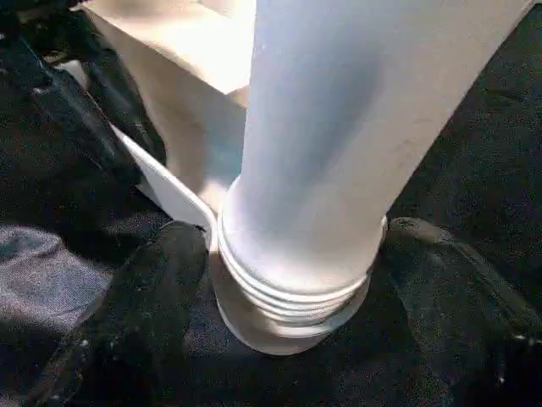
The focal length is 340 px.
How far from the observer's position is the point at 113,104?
6.59 inches

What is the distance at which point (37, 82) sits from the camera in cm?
14.7

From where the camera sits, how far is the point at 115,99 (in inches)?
6.57

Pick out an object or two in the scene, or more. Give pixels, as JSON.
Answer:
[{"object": "ribbed socket collar", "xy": [292, 297]}]

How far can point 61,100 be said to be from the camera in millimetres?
147
